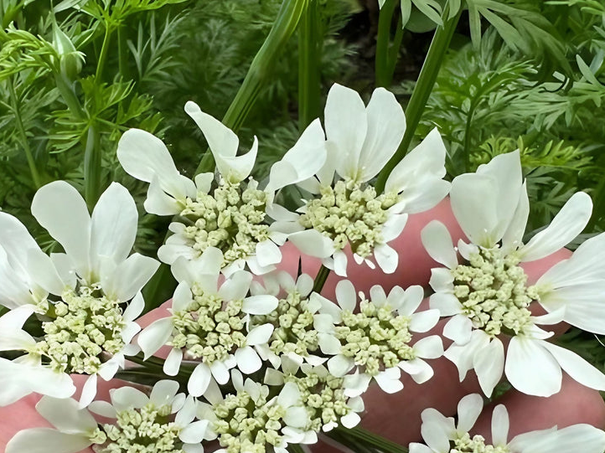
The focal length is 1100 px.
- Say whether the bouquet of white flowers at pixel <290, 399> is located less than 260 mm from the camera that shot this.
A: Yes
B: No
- A
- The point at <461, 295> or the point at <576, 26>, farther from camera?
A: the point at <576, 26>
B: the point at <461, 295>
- A
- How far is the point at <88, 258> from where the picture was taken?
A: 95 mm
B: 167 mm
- B
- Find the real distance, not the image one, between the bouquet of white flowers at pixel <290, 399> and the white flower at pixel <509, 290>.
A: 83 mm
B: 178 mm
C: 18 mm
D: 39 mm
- D
